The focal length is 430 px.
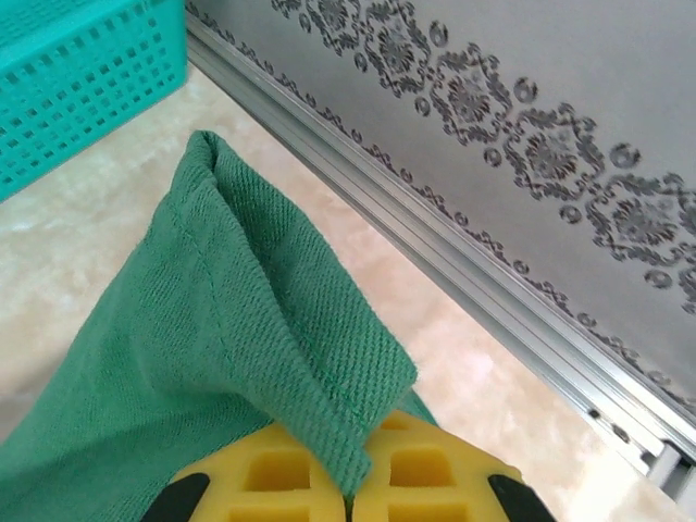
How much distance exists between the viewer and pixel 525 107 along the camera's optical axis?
0.758 feet

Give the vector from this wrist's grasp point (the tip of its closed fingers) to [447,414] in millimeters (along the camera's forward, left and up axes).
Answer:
(160, -58, -53)

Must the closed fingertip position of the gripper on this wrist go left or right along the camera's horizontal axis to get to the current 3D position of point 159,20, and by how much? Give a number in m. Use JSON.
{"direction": "left", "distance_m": 0.126}

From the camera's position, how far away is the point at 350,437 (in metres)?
0.067

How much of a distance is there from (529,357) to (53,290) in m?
0.321

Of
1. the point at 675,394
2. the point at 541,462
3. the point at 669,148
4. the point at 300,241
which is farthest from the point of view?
the point at 675,394

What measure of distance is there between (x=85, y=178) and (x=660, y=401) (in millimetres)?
436

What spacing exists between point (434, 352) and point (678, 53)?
0.614ft

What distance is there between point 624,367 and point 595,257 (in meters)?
0.095

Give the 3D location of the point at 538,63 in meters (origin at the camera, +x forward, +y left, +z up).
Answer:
(0.208, -0.094, 0.099)

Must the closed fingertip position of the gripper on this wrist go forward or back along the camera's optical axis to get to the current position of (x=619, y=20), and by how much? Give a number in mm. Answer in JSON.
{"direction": "forward", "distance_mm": 77}

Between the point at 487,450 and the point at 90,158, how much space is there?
1.143ft

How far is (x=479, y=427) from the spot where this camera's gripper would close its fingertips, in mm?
185

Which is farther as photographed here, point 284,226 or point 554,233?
point 554,233

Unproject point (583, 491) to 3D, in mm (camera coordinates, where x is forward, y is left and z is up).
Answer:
(237, -132, -127)

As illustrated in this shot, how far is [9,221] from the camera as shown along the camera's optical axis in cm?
30.5

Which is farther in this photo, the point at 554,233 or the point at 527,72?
the point at 554,233

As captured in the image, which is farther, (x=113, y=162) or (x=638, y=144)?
(x=113, y=162)

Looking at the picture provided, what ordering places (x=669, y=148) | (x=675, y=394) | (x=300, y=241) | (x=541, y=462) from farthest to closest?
1. (x=675, y=394)
2. (x=541, y=462)
3. (x=669, y=148)
4. (x=300, y=241)

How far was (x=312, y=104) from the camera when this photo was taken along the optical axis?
1.307 feet

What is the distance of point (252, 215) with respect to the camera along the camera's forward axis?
3.92 inches

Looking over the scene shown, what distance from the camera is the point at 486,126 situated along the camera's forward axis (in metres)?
0.262

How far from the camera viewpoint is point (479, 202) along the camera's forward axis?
31.7cm

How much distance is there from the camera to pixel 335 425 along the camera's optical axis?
0.068 meters

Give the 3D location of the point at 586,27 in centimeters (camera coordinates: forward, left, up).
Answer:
(18.1, -10.2, 10.2)

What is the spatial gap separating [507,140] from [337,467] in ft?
0.791

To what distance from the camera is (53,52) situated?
9.37 inches
